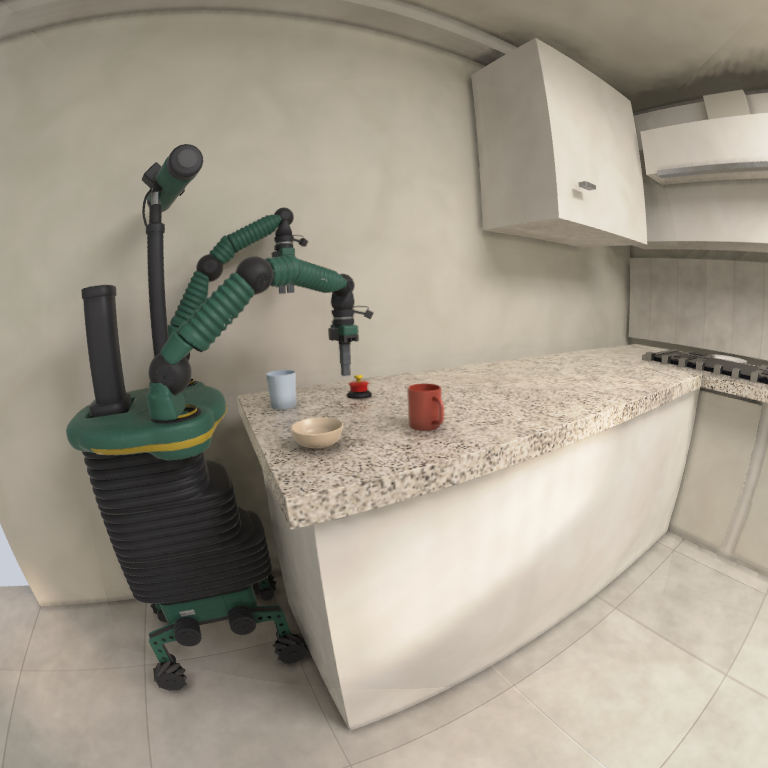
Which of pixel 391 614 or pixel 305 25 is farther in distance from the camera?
pixel 305 25

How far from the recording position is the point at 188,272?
1.254 m

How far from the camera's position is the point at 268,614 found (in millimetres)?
1112

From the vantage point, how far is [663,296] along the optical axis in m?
2.204

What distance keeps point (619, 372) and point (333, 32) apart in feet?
6.526

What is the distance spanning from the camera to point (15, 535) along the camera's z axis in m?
1.039

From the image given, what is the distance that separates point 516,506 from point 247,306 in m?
1.141

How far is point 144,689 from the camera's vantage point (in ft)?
2.905

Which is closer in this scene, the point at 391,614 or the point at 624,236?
the point at 391,614

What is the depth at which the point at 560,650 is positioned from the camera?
1.101m

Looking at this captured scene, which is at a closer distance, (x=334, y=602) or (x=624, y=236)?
(x=334, y=602)

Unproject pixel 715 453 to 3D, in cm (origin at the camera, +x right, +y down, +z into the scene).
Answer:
(164.0, 34.4, 141.0)

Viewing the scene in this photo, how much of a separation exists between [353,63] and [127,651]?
2.653 meters

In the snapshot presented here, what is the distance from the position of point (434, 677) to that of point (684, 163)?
250.4cm

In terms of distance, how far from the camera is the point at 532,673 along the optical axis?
102.4cm

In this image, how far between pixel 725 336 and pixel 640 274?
0.794m

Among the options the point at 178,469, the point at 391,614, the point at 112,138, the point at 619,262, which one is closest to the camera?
the point at 391,614

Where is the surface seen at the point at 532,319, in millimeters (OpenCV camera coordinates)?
(834, -362, 2055)

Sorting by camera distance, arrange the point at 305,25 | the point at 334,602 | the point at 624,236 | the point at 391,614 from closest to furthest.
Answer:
the point at 334,602 < the point at 391,614 < the point at 305,25 < the point at 624,236

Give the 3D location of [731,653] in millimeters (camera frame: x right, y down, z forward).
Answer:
(1339, 1039, 797)

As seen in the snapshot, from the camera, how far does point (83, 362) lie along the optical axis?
112.7 centimetres

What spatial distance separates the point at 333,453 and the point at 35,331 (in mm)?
1244

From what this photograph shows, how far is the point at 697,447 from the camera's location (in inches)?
59.28
